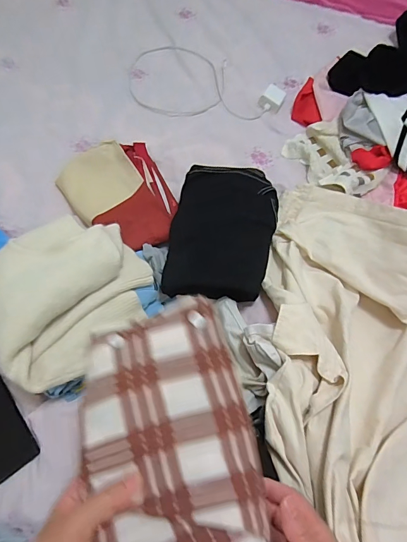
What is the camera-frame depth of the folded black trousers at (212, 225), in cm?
66.3
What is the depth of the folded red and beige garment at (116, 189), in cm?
71.3
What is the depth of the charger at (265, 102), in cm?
89.4
